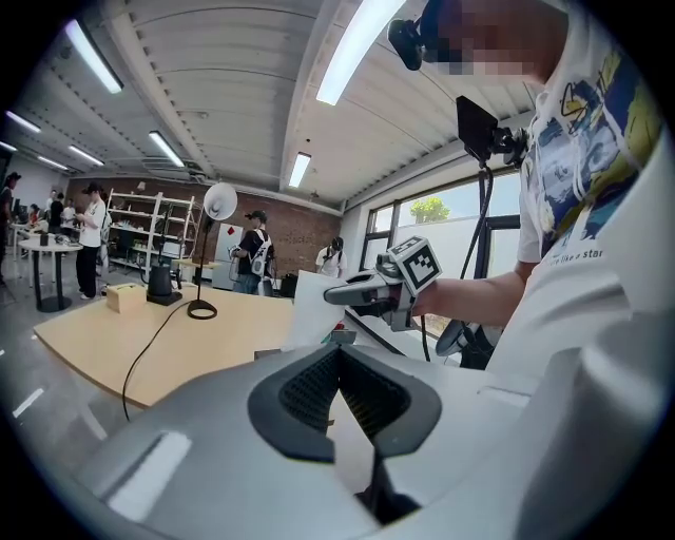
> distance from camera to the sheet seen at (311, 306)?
The camera's distance to the sheet seen at (311, 306) comes out to 0.26 m.
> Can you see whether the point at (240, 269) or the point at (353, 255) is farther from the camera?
Ranking the point at (240, 269) and the point at (353, 255) by depth, the farther comes out as the point at (353, 255).
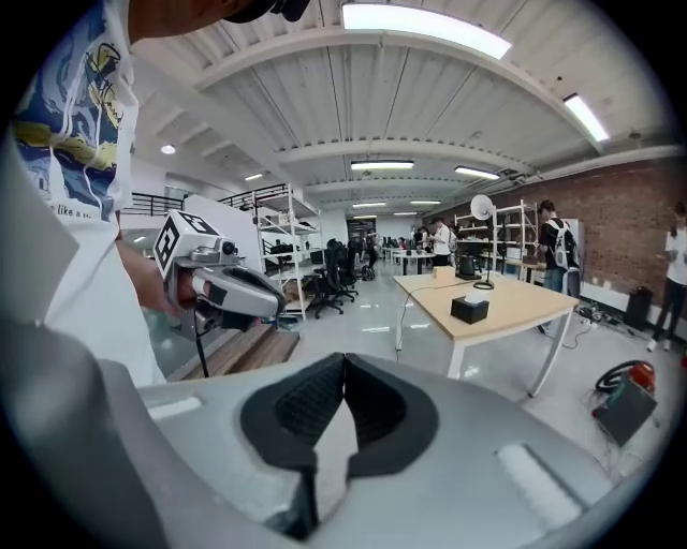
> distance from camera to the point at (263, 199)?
The camera's distance to the point at (263, 199) comes out to 2.10 m.
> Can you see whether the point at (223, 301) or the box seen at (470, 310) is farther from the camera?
Ranking the point at (223, 301) and the box seen at (470, 310) by depth, the farther comes out as the box seen at (470, 310).
